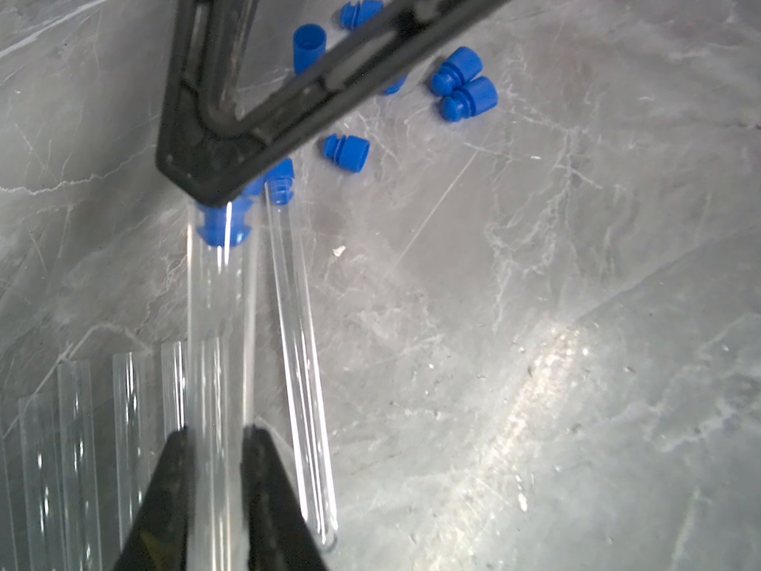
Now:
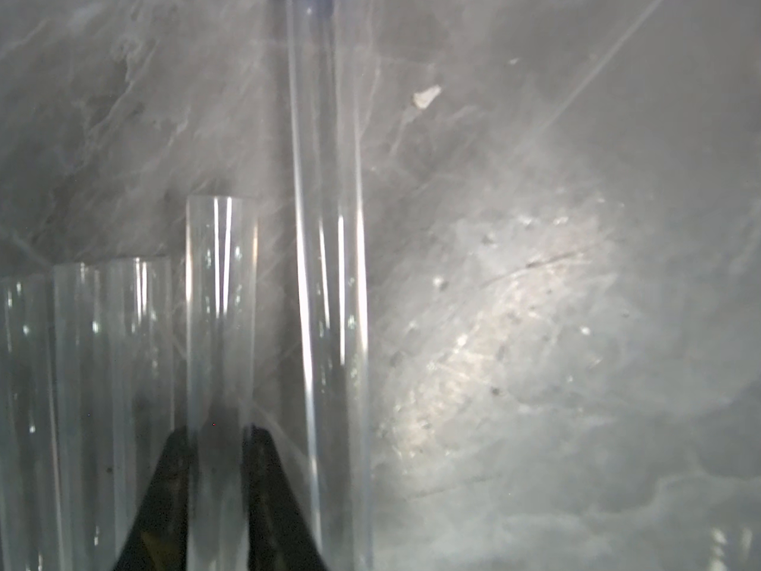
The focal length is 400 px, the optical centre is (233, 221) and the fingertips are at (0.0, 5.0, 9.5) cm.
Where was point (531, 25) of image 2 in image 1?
[383, 216]
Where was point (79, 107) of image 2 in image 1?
[164, 260]
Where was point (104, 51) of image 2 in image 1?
[177, 231]
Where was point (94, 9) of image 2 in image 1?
[172, 211]
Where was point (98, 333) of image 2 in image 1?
[176, 384]
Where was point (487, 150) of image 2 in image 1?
[370, 276]
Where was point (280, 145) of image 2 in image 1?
[269, 276]
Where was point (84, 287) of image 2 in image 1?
[167, 358]
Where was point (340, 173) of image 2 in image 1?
[299, 291]
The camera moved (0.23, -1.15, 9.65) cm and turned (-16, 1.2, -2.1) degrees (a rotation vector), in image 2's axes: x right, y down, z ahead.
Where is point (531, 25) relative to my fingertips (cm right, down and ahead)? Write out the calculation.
In image 1: (383, 216)
Lens distortion: small
With the camera's turn undone = (383, 216) rotated by (16, -1.2, 2.1) degrees = (382, 107)
Parallax in x = 382 − 531 = -149 px
Pixels from centre = 382 − 233 = 149 px
Depth = (focal length × move right − pixels from centre × move ahead) / parallax = (400 × 0.23 − 149 × 9.65) / (-149) = (92 − 1437.85) / (-149) = -1345.85 / (-149) = 9.0 cm
Right of the camera ≈ 6.8 cm
Down from the camera ≈ -4.2 cm
Offset = (right, down, depth) − fingertips = (6.8, -4.2, 9.0) − (0.0, 5.0, 9.5) = (6.8, -9.2, -0.5) cm
Between the fingers? no
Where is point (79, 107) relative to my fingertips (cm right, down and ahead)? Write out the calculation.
In image 1: (164, 260)
Lens distortion: small
With the camera's turn undone = (164, 260) rotated by (16, -1.2, 2.1) degrees = (155, 145)
Parallax in x = 155 − 79 = 76 px
Pixels from centre = 155 − 233 = -78 px
Depth = (focal length × move right − pixels from centre × move ahead) / parallax = (400 × 0.23 − (-78) × 9.65) / 76 = (92 − (-752.7)) / 76 = 844.7 / 76 = 11.1 cm
Right of the camera ≈ -4.2 cm
Down from the camera ≈ -3.0 cm
Offset = (right, down, depth) − fingertips = (-4.2, -3.0, 11.1) − (0.0, 5.0, 9.5) = (-4.2, -8.0, 1.6) cm
Between the fingers? no
